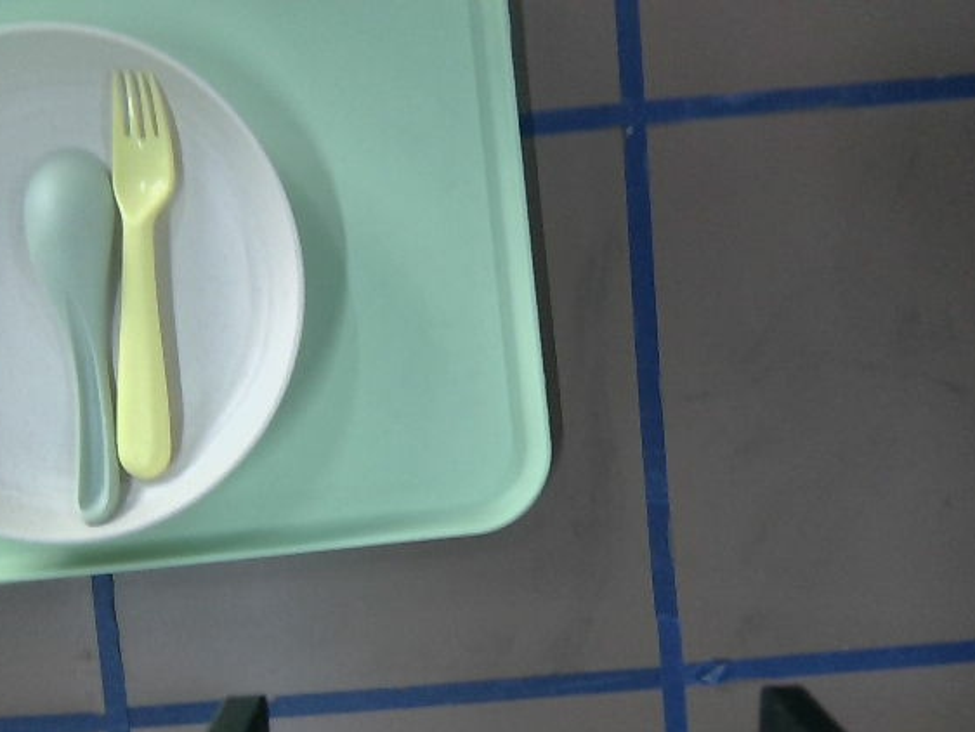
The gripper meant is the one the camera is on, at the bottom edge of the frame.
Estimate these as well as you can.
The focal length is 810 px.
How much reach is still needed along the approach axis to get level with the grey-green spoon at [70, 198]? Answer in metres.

0.172 metres.

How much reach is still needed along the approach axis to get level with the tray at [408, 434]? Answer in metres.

0.185 metres.

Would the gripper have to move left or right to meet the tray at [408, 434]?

Going by the photo, left.

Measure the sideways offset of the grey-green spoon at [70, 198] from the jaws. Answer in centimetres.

Close to 16.4 centimetres left.

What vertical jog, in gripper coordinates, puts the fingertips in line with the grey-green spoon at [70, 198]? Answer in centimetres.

It's 12.8 centimetres up.

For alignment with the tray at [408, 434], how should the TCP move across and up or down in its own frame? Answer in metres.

You'd move 0.031 metres left and 0.032 metres up.

